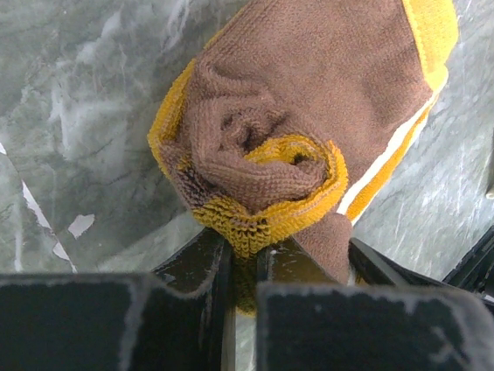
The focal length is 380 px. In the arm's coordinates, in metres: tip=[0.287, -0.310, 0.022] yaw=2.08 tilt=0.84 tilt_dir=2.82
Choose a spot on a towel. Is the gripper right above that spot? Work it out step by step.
Towel: pixel (321, 46)
Spot straight below the gripper: (227, 191)
Gap right in the picture ≈ 0.031 m
Gap up in the picture ≈ 0.060 m
Picture right, in the arm's axes = (cos(yaw), sin(yaw)) = (cos(2.08), sin(2.08)) = (-0.487, 0.873)
Picture up, in the arm's axes = (-sin(yaw), cos(yaw)) = (-0.873, -0.487)
Move = gap right · picture right + gap up · picture up = 0.031 · (-0.487, 0.873) + 0.060 · (-0.873, -0.487) = (-0.067, -0.002) m
Target = tip + move = (0.287, -0.310) + (-0.067, -0.002) = (0.220, -0.312) m
Distance to move = √((-0.067)² + (-0.002)²) = 0.067 m
Lined up (within 0.02 m)? 0.067 ≥ 0.02, so no
